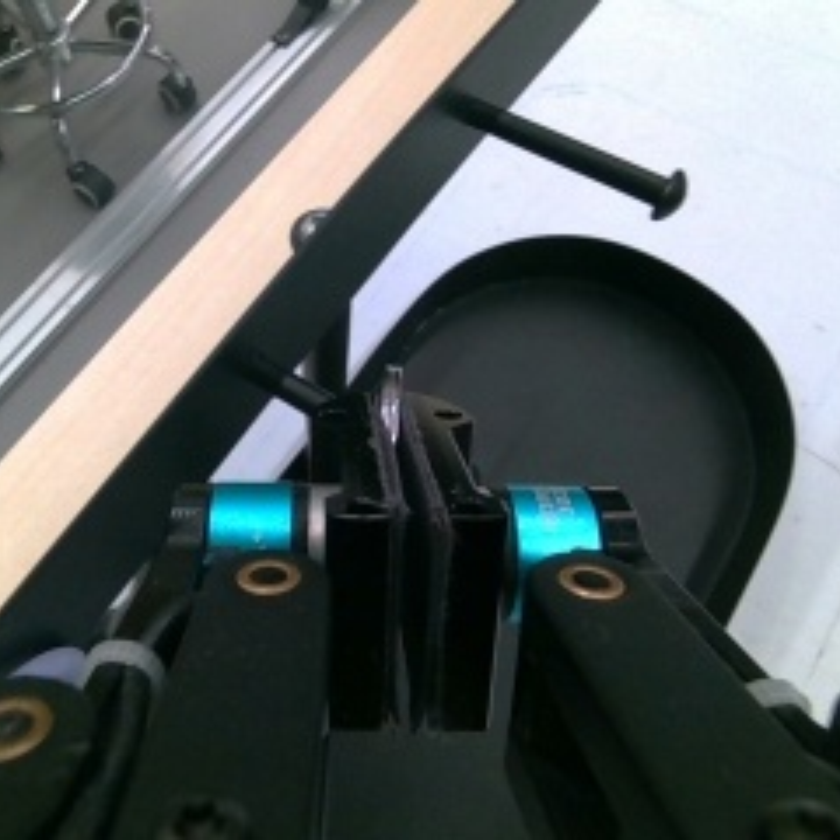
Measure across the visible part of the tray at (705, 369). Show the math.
True span ≈ 15.2 cm
Edges: (435, 284), (782, 494)
Span in the image = √((782 - 435)² + (494 - 284)²) = 406 px
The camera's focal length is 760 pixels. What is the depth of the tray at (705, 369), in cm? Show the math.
Depth = focal length × true span / span in the image = 760 × 15.2 / 406 = 28.5 cm
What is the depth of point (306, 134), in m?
0.407
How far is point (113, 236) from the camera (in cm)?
118.2
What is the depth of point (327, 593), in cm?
7.0
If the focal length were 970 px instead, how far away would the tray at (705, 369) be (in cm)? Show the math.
Depth = focal length × true span / span in the image = 970 × 15.2 / 406 = 36.3 cm
